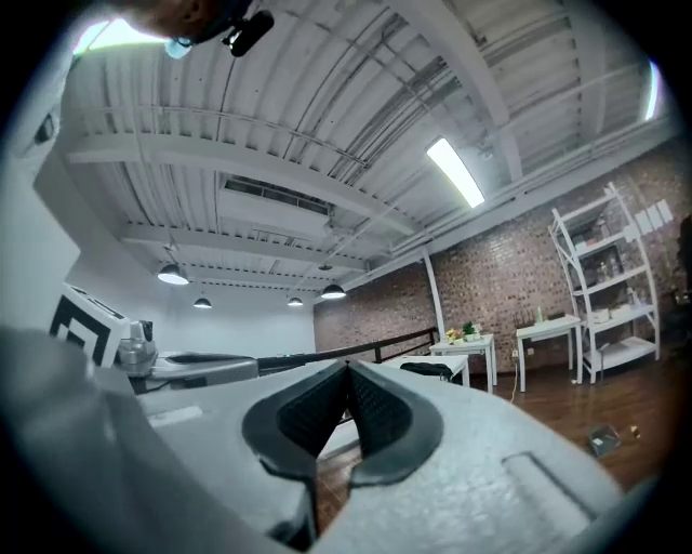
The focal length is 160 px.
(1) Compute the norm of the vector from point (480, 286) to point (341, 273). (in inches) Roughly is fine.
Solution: 158 inches
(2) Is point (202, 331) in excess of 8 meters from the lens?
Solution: no
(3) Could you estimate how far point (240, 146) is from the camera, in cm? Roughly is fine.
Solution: 124 centimeters
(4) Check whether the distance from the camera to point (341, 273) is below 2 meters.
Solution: no
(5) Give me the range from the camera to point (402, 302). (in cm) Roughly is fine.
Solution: 351 centimeters
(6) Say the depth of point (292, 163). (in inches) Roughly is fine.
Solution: 61 inches
